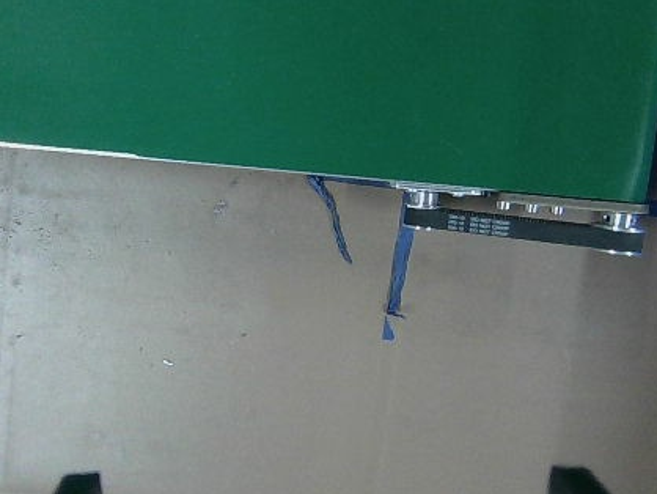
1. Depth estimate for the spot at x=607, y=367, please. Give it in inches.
I'd estimate 19.0 inches.
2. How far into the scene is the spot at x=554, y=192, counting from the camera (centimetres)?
It's about 39.2 centimetres away.
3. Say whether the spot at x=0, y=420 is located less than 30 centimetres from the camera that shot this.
no
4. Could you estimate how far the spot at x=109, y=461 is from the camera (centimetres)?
About 48.1 centimetres from the camera.
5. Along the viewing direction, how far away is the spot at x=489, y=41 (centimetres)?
Its depth is about 38.0 centimetres.
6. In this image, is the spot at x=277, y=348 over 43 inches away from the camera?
no
